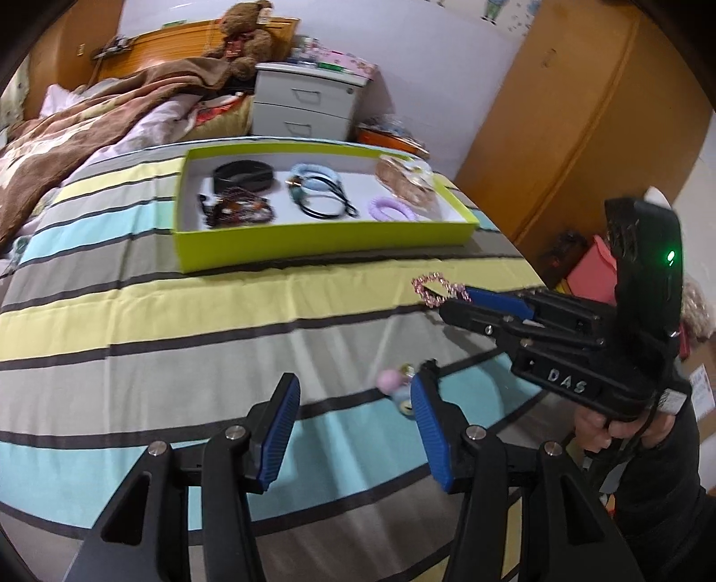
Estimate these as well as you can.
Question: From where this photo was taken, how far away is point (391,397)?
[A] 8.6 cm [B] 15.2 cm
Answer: B

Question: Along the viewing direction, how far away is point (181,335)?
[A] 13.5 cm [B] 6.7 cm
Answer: A

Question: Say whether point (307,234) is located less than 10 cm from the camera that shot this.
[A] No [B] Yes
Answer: A

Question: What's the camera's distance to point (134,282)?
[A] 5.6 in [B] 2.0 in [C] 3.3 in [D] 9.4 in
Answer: A

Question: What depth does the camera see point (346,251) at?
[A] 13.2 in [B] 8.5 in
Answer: B

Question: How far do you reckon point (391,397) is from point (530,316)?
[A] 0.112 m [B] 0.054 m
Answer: A

